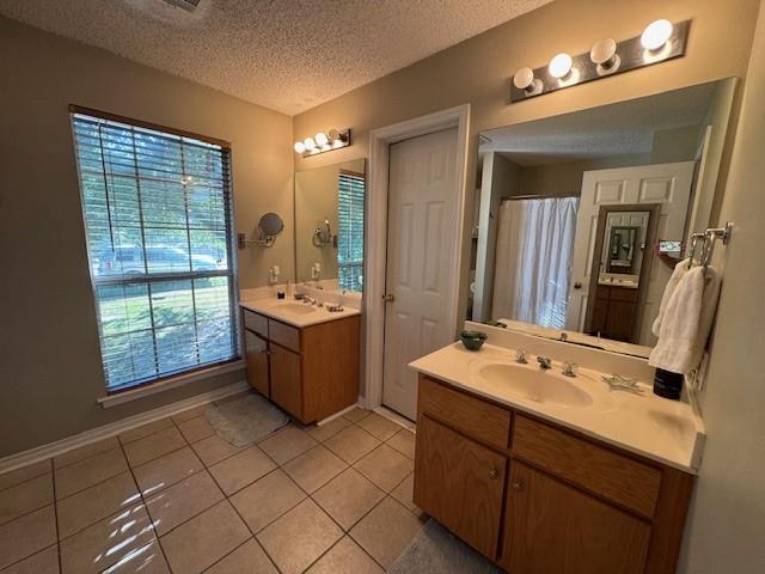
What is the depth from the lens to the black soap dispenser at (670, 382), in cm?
112.8
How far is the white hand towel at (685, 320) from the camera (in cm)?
90.8
